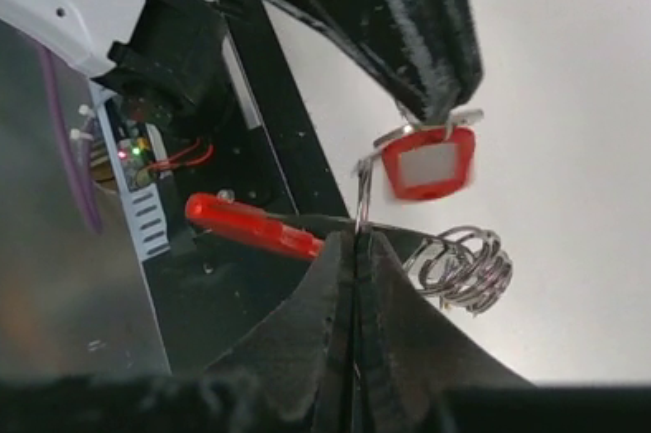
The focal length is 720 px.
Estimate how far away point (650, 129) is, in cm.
53.9
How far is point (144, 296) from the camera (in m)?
0.545
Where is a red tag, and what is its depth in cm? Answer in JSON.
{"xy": [427, 159], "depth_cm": 16.1}
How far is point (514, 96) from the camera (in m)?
0.562
